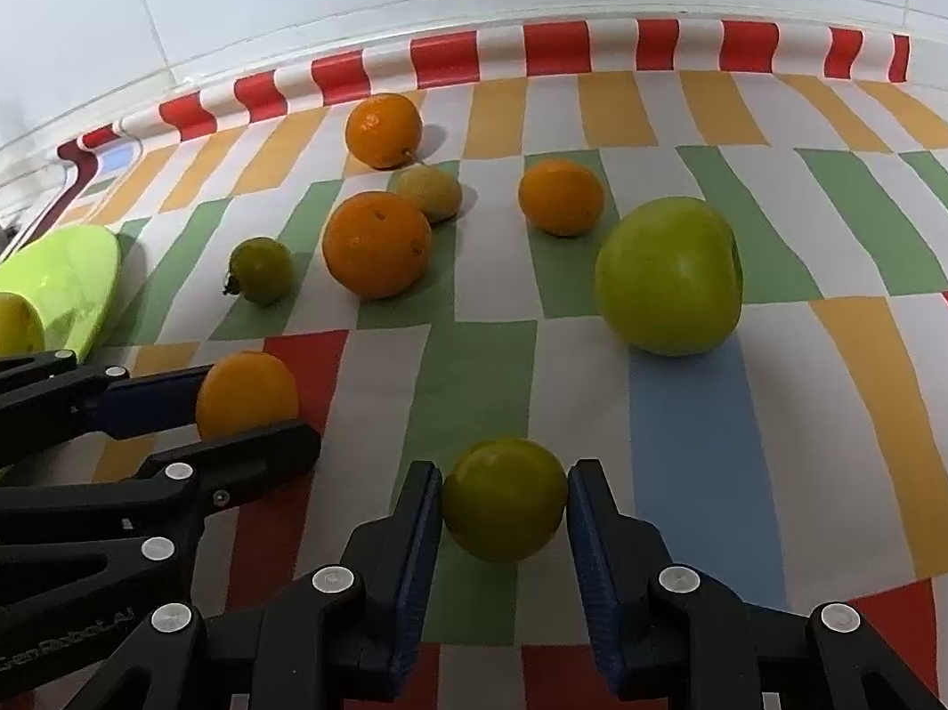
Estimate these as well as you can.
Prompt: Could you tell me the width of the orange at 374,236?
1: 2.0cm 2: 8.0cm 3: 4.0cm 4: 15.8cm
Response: 3: 4.0cm

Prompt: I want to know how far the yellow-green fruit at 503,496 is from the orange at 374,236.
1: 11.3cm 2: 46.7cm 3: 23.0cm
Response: 1: 11.3cm

